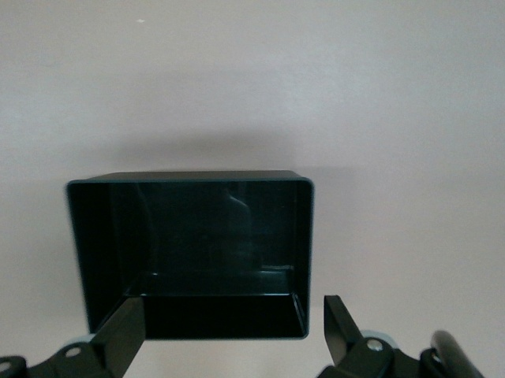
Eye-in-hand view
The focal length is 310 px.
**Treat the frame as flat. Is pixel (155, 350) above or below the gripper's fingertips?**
Below

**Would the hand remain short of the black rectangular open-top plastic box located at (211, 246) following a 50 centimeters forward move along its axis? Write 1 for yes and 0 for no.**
0

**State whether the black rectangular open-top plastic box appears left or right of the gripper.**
Left

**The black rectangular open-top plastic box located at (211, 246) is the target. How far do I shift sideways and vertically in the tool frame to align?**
5.6 centimeters left / 6.9 centimeters down

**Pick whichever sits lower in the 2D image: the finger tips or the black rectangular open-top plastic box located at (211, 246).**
The finger tips

